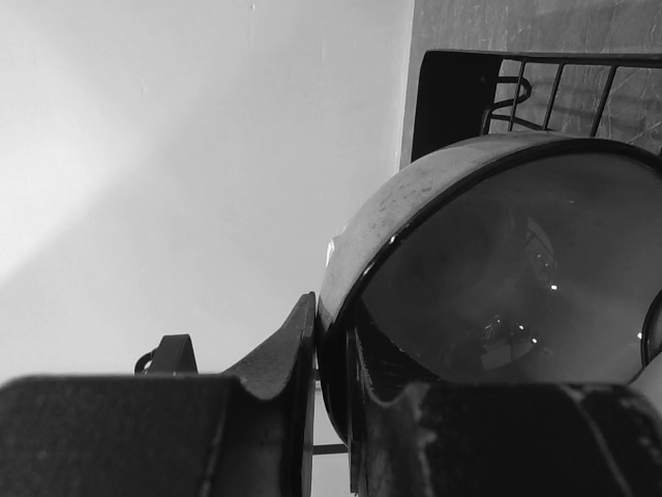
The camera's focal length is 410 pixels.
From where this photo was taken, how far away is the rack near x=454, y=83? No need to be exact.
~244 mm
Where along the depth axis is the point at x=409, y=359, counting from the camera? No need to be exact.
~86 mm
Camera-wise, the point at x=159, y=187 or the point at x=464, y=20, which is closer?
the point at x=464, y=20
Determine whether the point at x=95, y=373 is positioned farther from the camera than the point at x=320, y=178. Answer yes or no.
yes
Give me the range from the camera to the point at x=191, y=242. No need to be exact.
~625 mm
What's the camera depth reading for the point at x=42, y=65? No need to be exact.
~503 mm
